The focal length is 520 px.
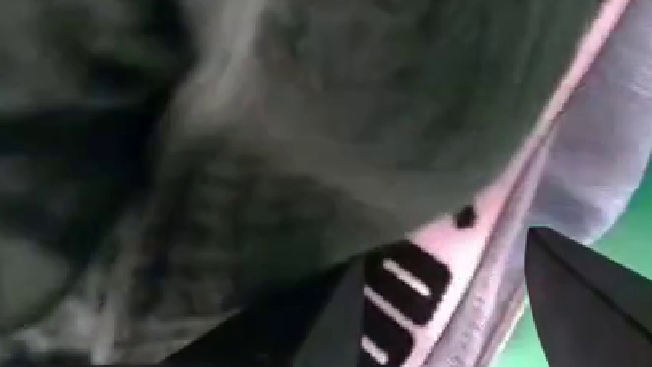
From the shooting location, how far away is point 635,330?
6.2cm

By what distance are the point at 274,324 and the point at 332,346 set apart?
0.02 meters

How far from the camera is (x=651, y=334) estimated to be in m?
0.06

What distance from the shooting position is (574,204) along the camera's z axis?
107 millimetres

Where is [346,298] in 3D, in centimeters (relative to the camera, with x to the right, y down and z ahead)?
(0.4, 1.9, 8.6)

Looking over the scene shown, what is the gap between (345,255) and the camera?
89 millimetres

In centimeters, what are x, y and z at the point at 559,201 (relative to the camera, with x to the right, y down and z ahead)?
(5.1, 0.4, 10.8)

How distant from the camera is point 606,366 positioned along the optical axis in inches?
2.75

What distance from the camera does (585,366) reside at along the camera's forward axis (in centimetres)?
7.6

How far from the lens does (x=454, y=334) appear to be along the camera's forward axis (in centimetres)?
11.1

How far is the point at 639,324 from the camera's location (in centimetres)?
6.2

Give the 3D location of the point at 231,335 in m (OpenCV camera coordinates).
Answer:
(-0.011, 0.018, 0.064)

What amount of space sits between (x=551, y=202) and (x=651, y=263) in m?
0.03

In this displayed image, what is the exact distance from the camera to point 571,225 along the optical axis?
0.11m

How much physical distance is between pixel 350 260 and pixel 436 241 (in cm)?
2.5
